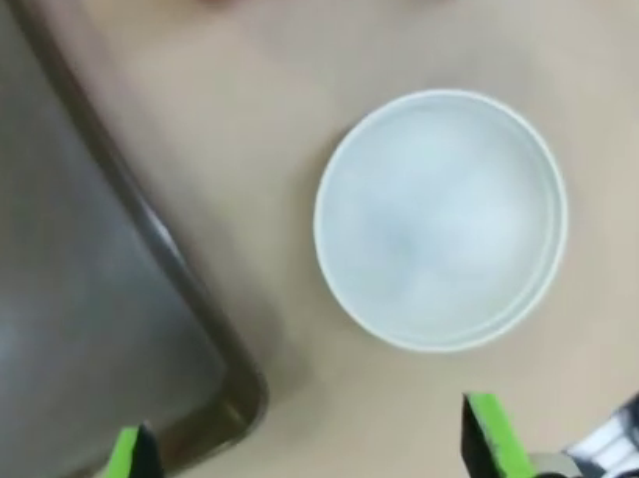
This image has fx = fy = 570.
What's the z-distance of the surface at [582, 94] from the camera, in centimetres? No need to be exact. Maybe 30 cm.
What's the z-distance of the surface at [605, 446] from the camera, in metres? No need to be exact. 0.52 m or so.
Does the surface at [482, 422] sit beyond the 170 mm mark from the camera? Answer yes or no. No.
